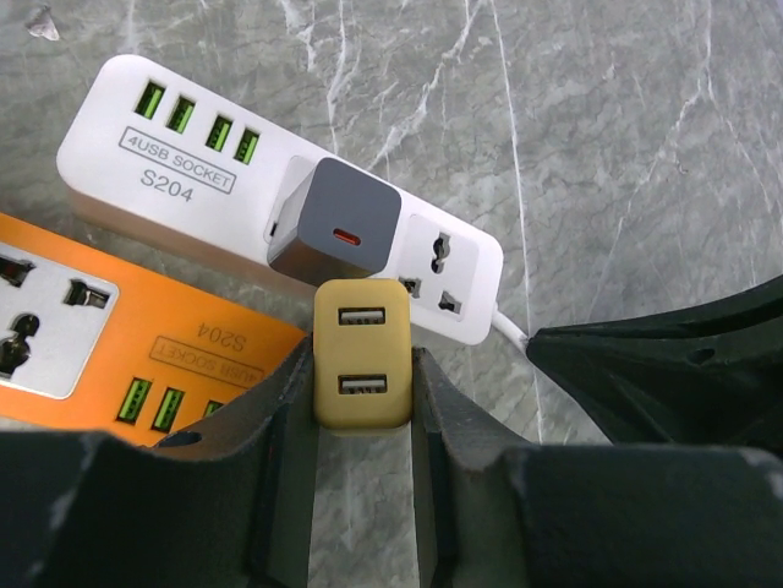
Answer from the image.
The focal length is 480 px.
Prompt: Going sideways from the right border of the picture to the orange power strip at (115, 348), would the path cross the yellow plug's horizontal position?
Response: yes

Prompt: From the camera's view, the space between the black cube adapter and the orange power strip at (115, 348) lies on which side of the black cube adapter, right or left?
Response: left

Prompt: If someone said the white power strip at (159, 170) is to the right of the black cube adapter in this photo, would they be right?
Response: no

Prompt: If someone pokes the left side of the white power strip at (159, 170) from the camera's perspective, does it slide closer or farther with respect to the yellow plug?
Response: closer

